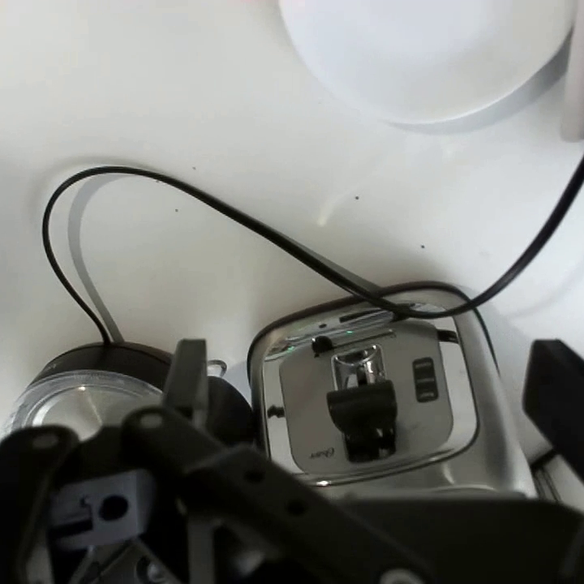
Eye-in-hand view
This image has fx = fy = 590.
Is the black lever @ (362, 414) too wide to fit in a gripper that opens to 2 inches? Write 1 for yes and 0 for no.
0
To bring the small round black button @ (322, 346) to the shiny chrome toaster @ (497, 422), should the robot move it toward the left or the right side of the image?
right
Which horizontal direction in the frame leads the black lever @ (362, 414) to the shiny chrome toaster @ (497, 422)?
right
